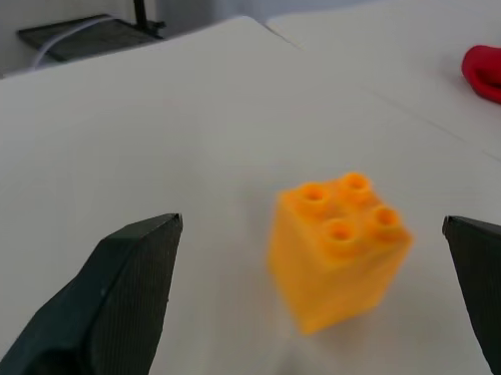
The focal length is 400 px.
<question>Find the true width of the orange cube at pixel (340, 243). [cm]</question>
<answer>4.9 centimeters</answer>
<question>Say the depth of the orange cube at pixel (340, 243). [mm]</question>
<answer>119 millimeters</answer>
